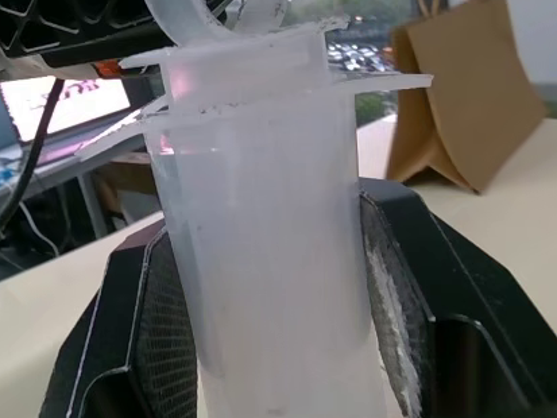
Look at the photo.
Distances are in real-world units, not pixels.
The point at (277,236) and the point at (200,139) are 2 cm apart.
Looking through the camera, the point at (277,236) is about 8 cm away.
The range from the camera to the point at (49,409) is 6 cm.
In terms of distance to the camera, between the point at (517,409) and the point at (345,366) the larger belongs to the point at (345,366).
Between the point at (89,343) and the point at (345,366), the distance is 5 cm.
